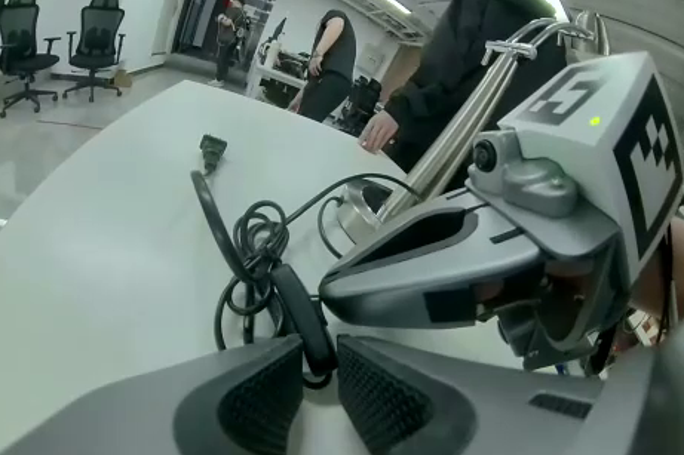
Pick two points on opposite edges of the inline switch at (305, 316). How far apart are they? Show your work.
True span: about 6.1 cm
Opposite edges: (283, 264), (330, 373)
Apparent span = sqrt((330 - 283)^2 + (373 - 264)^2) = 119 px
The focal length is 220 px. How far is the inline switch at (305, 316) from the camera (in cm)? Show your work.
Distance = focal length * true span / apparent span = 220 * 6.1 / 119 = 11.3 cm
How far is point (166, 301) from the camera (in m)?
0.103
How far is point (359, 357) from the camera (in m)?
0.073
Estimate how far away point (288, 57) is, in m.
1.820
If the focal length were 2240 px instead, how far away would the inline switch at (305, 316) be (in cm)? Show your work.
Distance = focal length * true span / apparent span = 2240 * 6.1 / 119 = 114.8 cm
